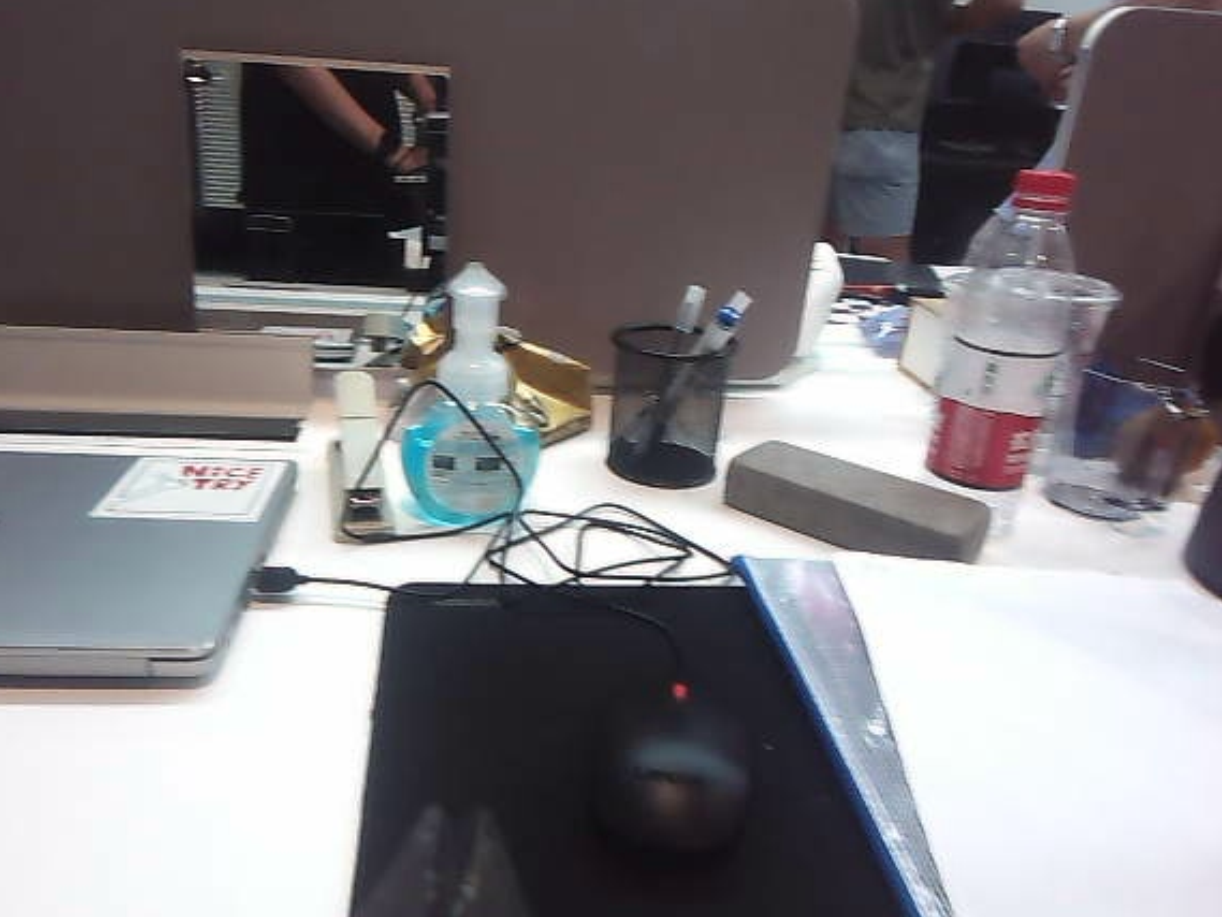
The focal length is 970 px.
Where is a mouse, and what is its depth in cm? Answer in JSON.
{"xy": [671, 776], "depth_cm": 36.3}
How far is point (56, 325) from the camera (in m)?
0.80
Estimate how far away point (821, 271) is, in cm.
96.8
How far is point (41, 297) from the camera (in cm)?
79.0
